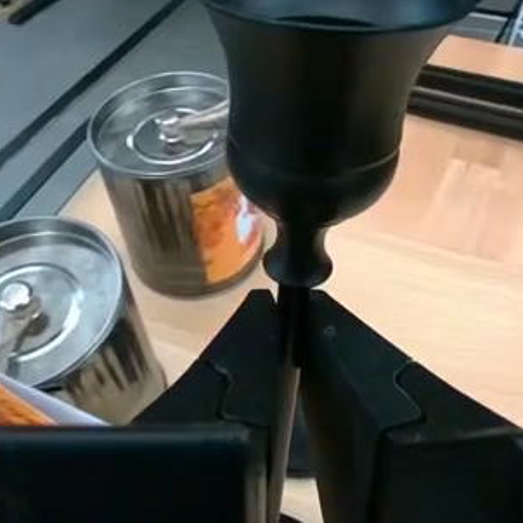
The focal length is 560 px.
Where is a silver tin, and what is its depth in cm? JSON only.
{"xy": [189, 225], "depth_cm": 25.9}
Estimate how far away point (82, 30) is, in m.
2.704
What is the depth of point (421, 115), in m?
0.618
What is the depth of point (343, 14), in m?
0.095
